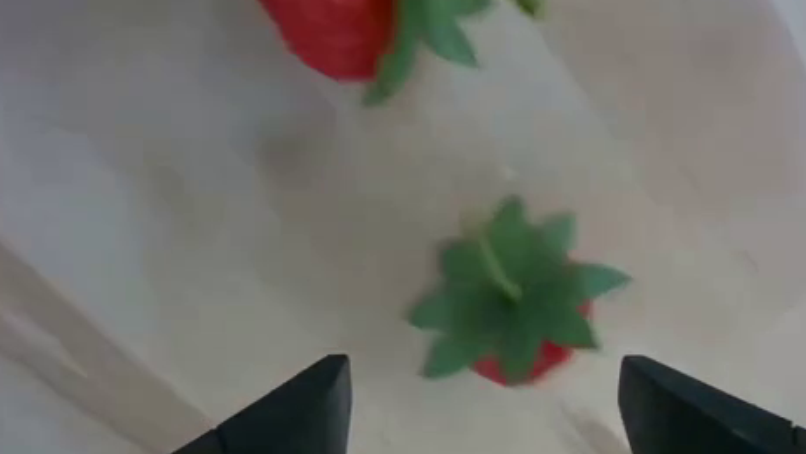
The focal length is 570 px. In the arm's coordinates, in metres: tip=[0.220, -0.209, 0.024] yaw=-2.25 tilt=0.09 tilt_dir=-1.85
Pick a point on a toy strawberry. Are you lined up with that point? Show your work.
Toy strawberry: at (506, 308)
Spot straight below the gripper: (482, 323)
Gap right in the image ≈ 0.005 m
Gap up in the image ≈ 0.004 m
Image right, in the arm's axes = (cos(yaw), sin(yaw)) = (cos(-2.25), sin(-2.25)) = (-0.628, -0.778)
Image up, in the arm's axes = (-sin(yaw), cos(yaw)) = (0.778, -0.628)
Move = gap right · image right + gap up · image up = 0.005 · (-0.628, -0.778) + 0.004 · (0.778, -0.628) = (0.000, -0.006) m
Goal = tip + move = (0.220, -0.209) + (0.000, -0.006) = (0.220, -0.215) m
Distance to move = √(0.000² + (-0.006)²) = 0.006 m
Lined up (within 0.02 m)? 0.006 < 0.02, so yes
